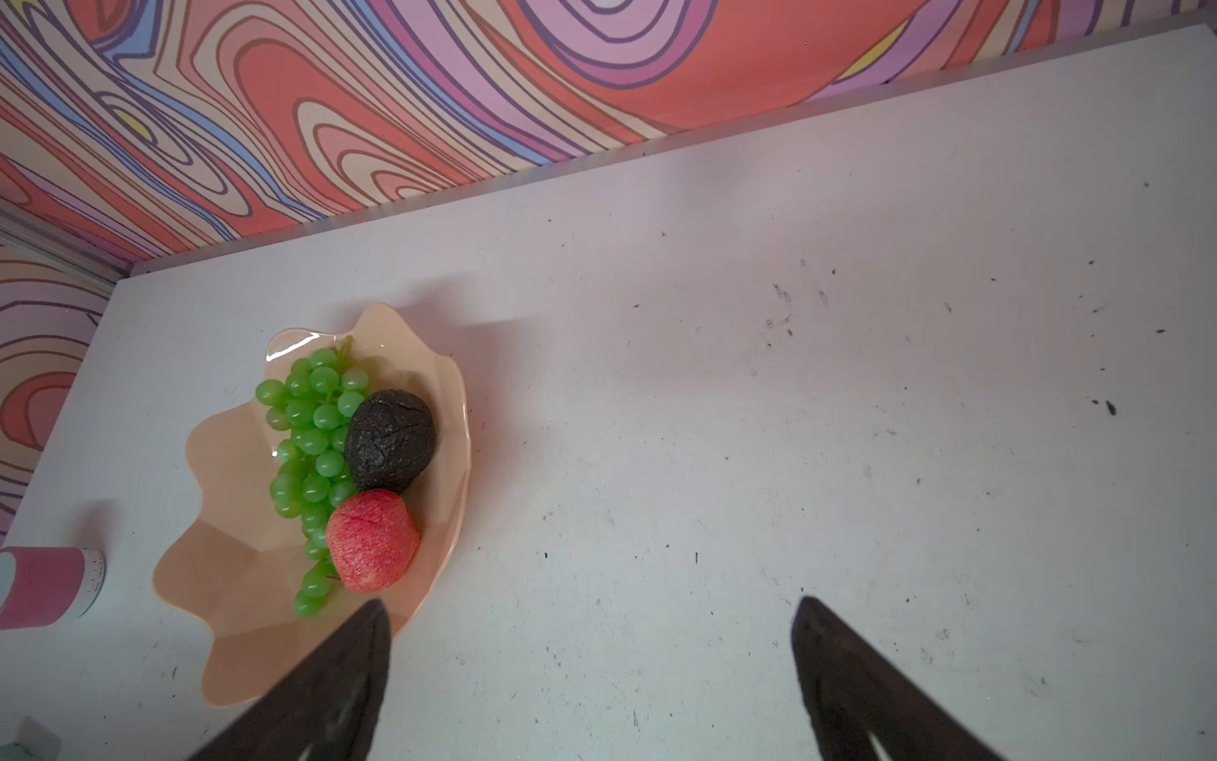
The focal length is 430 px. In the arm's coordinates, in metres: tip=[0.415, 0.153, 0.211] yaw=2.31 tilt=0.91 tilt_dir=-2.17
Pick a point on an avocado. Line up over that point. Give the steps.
Avocado: at (390, 439)
Going straight down, the gripper lands at: (671, 593)
Error right in the image ≈ -0.175 m
Error up in the image ≈ 0.090 m
Image right, in the arm's axes = (cos(yaw), sin(yaw)) = (cos(2.31), sin(2.31)) = (-0.674, 0.739)
Image up, in the arm's axes = (-sin(yaw), cos(yaw)) = (-0.739, -0.674)
Move = error right × image right + error up × image up = -0.175 × (-0.674, 0.739) + 0.090 × (-0.739, -0.674) = (0.051, -0.190) m
New position = tip + move = (0.415, 0.153) + (0.051, -0.190) = (0.466, -0.037) m
Length of the move = √(0.051² + (-0.190)²) = 0.197 m
Already lined up (within 0.02 m)? 0.197 ≥ 0.02, so no
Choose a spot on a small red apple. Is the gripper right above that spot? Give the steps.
Small red apple: at (374, 537)
Going straight down, the gripper lands at: (671, 593)
Error right in the image ≈ -0.178 m
Error up in the image ≈ 0.031 m
Image right, in the arm's axes = (cos(yaw), sin(yaw)) = (cos(2.31), sin(2.31)) = (-0.674, 0.739)
Image up, in the arm's axes = (-sin(yaw), cos(yaw)) = (-0.739, -0.674)
Move = error right × image right + error up × image up = -0.178 × (-0.674, 0.739) + 0.031 × (-0.739, -0.674) = (0.097, -0.152) m
New position = tip + move = (0.415, 0.153) + (0.097, -0.152) = (0.512, 0.001) m
Length of the move = √(0.097² + (-0.152)²) = 0.180 m
Lined up (within 0.02 m)? 0.180 ≥ 0.02, so no
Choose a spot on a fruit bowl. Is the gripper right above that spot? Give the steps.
Fruit bowl: at (230, 572)
Going straight down, the gripper lands at: (671, 593)
Error right in the image ≈ -0.316 m
Error up in the image ≈ 0.013 m
Image right, in the arm's axes = (cos(yaw), sin(yaw)) = (cos(2.31), sin(2.31)) = (-0.674, 0.739)
Image up, in the arm's axes = (-sin(yaw), cos(yaw)) = (-0.739, -0.674)
Move = error right × image right + error up × image up = -0.316 × (-0.674, 0.739) + 0.013 × (-0.739, -0.674) = (0.203, -0.242) m
New position = tip + move = (0.415, 0.153) + (0.203, -0.242) = (0.618, -0.089) m
Length of the move = √(0.203² + (-0.242)²) = 0.316 m
Lined up (within 0.02 m)? 0.316 ≥ 0.02, so no
